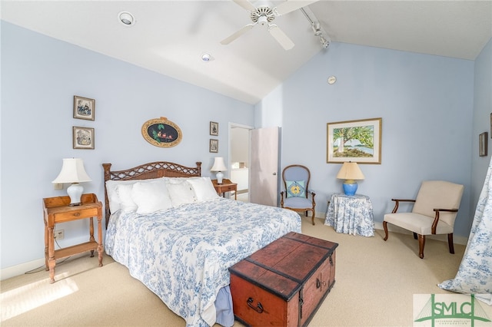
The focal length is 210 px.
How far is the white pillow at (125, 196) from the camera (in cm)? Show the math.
Opposite edges: (123, 183), (129, 212)
Actual span: about 36.4 cm
Span in the image = sqrt((129 - 123)^2 + (212 - 183)^2) = 30 px
Depth = focal length * actual span / span in the image = 210 * 36.4 / 30 = 254.8 cm
